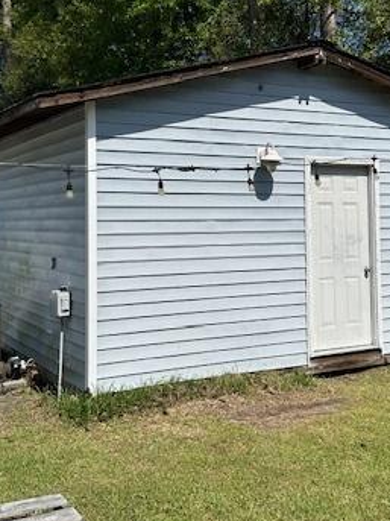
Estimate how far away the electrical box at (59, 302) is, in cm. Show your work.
Edges: (61, 287), (61, 318)
Real size: about 27.9 cm
Apparent size = 318 - 287 = 31 px
Focal length: about 690 px
Distance = focal length * real size / apparent size = 690 * 27.9 / 31 = 621.0 cm
